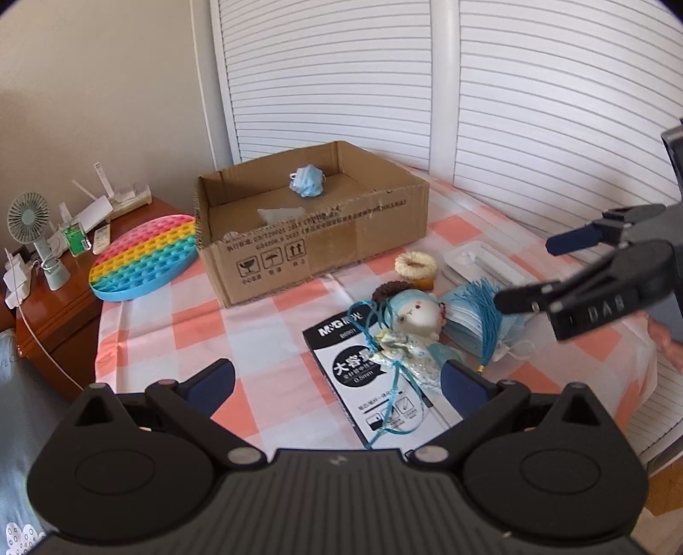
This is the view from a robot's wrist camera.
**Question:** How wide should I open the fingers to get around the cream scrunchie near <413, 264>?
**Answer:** 1.8 inches

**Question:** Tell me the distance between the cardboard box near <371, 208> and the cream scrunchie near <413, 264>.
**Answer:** 3.2 inches

